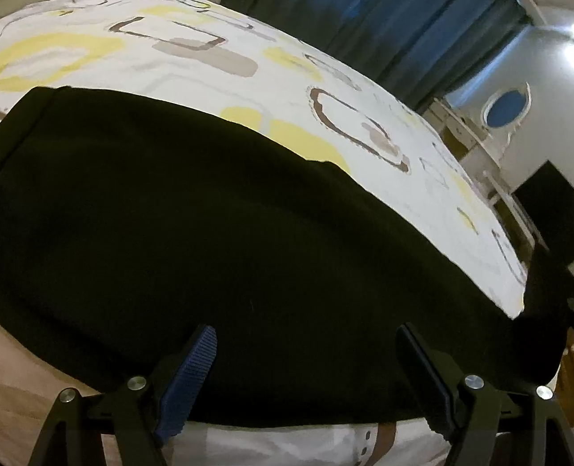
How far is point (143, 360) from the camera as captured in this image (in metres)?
0.092

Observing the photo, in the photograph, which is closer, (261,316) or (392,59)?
(261,316)

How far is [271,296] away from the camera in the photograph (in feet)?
0.464

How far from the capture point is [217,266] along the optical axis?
0.135 meters

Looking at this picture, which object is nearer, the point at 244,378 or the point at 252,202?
the point at 244,378

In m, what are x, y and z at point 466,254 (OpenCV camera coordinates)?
(0.328, 0.034, 0.421)

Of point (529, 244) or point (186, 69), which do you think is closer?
point (186, 69)

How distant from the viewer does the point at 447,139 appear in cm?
233.6

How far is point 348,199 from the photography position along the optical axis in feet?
0.728

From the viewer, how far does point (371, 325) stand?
16.4 centimetres

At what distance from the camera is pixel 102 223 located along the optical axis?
116 millimetres

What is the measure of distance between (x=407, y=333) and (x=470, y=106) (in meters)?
3.655

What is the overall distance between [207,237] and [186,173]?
0.049 m

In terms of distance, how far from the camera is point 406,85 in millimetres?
2662

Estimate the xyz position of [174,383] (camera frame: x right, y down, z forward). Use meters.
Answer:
(-0.037, 0.047, 0.073)

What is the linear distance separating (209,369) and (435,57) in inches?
138.89

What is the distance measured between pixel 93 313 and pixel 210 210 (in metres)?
0.086

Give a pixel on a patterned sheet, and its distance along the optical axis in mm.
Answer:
(258, 68), 454 mm

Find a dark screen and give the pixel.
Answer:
[560, 210]
